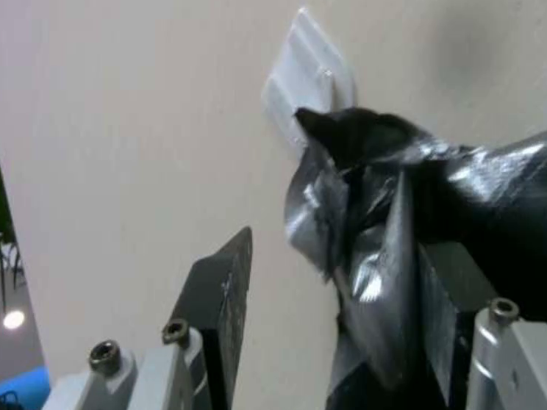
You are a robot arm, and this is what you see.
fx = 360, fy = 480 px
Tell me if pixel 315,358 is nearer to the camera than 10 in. yes
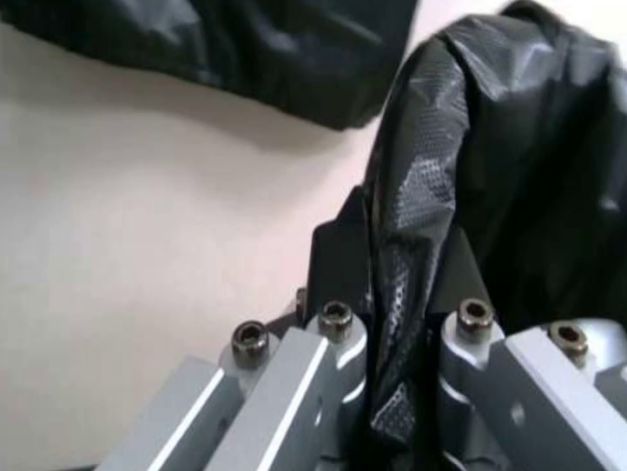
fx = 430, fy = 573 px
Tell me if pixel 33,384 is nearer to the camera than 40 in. yes
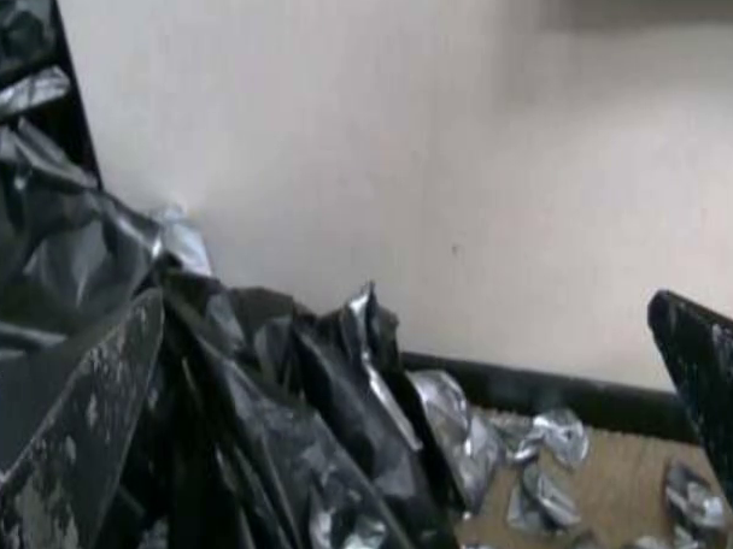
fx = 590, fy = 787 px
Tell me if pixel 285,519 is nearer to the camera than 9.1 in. no
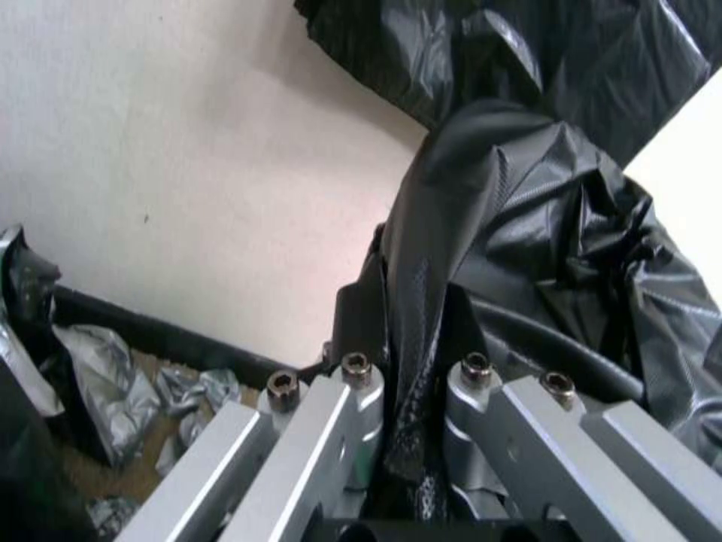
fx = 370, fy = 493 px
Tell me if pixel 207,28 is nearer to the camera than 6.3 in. no
